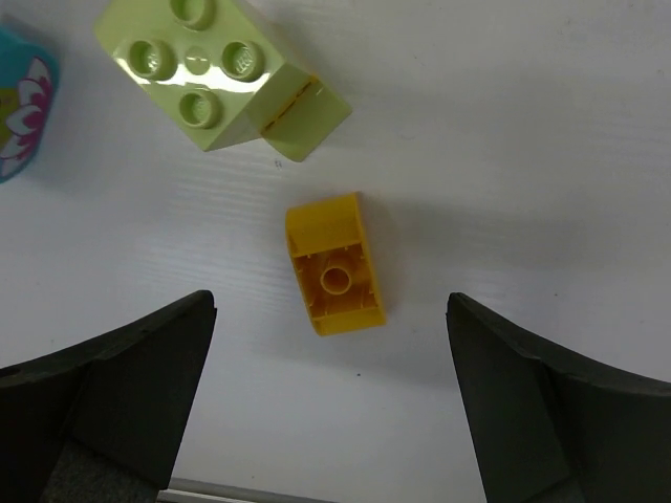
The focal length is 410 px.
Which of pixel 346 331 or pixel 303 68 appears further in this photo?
pixel 346 331

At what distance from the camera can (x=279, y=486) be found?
0.242 m

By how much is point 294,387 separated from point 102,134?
0.153 m

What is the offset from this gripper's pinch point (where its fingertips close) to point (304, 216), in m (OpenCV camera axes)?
(-0.011, -0.033, 0.025)

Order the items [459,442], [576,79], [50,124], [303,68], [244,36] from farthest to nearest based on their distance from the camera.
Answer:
1. [459,442]
2. [50,124]
3. [576,79]
4. [303,68]
5. [244,36]

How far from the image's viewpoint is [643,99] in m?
0.161

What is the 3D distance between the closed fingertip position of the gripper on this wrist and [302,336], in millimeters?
65

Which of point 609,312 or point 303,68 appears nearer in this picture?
point 303,68

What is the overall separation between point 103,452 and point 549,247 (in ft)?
0.584

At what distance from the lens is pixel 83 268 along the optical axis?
205 mm

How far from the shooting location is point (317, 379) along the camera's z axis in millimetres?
215

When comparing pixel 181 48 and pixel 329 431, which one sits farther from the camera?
pixel 329 431

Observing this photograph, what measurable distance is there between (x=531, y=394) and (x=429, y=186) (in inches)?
4.40

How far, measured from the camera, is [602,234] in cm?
17.9

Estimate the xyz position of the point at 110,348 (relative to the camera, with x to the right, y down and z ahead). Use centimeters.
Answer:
(-5.3, 2.3, 9.2)

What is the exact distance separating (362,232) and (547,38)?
0.339 ft

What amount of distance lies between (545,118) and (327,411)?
6.93 inches

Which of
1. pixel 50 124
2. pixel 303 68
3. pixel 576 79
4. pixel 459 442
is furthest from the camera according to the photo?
pixel 459 442

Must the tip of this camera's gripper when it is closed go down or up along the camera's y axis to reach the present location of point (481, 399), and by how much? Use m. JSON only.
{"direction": "down", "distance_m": 0.022}

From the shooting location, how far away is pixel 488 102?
0.166 metres

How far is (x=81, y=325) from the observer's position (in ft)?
0.708

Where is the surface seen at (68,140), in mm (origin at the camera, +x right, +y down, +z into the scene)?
(-125, -49, 184)

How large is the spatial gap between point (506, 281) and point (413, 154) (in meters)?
0.073

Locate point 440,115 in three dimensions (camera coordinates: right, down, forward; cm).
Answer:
(4.0, -5.5, 16.9)

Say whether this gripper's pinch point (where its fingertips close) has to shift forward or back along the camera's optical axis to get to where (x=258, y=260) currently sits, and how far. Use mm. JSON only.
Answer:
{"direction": "forward", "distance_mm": 47}

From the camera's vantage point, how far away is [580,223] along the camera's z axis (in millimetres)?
179

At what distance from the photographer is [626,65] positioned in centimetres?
15.8
